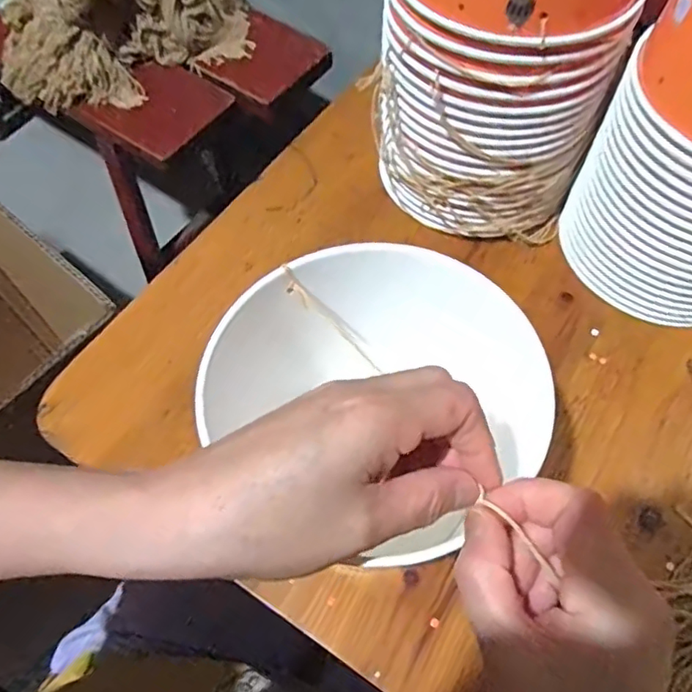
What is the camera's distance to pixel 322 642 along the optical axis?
0.34 metres

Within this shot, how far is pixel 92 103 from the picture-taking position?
851 millimetres

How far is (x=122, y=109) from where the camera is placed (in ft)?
2.85

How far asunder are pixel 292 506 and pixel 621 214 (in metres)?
0.35

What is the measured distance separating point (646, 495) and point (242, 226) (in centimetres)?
36.6

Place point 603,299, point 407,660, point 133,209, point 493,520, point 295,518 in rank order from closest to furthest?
point 295,518 < point 493,520 < point 407,660 < point 603,299 < point 133,209

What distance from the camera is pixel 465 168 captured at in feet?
1.37

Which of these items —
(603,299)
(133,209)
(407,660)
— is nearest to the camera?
(407,660)

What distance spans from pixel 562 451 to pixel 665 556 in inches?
3.49

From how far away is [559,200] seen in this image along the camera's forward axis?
1.549ft

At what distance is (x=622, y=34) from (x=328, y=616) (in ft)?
1.31

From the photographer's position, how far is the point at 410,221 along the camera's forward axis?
1.621 ft

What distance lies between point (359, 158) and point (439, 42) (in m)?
0.18

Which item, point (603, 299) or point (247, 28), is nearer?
point (603, 299)

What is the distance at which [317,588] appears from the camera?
35.4 cm

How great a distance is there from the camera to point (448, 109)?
385mm

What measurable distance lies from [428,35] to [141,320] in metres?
0.28

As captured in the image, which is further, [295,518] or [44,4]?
[44,4]

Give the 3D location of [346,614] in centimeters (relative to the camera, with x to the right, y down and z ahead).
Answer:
(0.1, 16.4, 34.4)

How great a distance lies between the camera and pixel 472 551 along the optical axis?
0.22m

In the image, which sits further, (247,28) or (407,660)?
(247,28)

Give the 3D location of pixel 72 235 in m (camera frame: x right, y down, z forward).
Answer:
(-0.755, -0.301, 1.664)

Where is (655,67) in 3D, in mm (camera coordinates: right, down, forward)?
(178, -158, 333)
